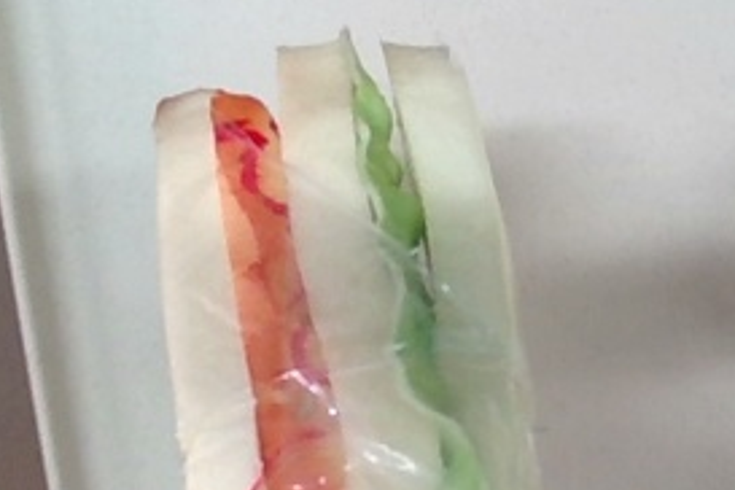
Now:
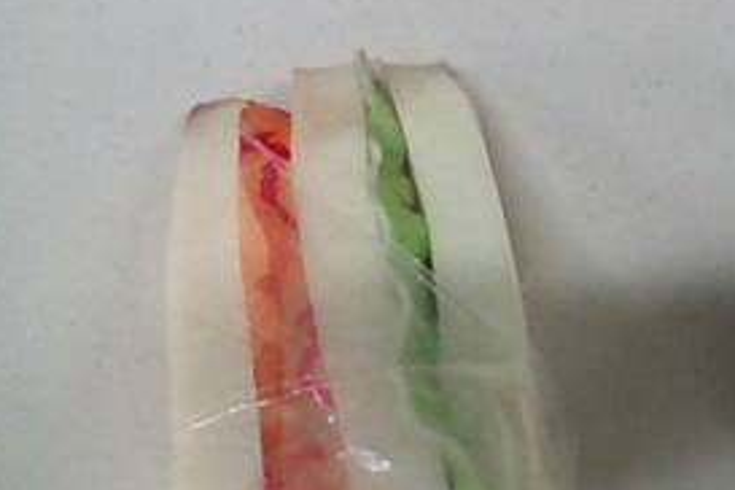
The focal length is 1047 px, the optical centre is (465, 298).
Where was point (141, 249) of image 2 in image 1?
hidden
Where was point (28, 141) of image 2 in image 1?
hidden
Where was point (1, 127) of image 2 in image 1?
hidden
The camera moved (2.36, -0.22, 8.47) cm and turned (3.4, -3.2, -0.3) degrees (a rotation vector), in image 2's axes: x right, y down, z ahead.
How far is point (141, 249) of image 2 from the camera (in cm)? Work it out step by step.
Same point in image 1: hidden, so can't triangulate
Depth ≈ 18.2 cm
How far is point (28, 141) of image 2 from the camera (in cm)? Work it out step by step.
Same point in image 1: hidden, so can't triangulate
Depth ≈ 18.0 cm
